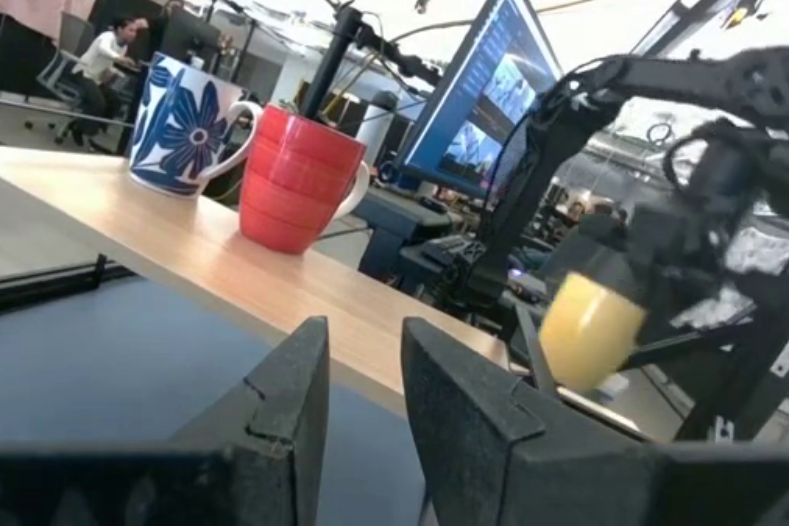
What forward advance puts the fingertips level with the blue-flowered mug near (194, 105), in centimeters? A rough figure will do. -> 34 centimeters
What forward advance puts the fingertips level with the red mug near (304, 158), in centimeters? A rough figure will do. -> 29 centimeters
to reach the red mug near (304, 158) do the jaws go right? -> No
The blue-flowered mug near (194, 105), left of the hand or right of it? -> Left
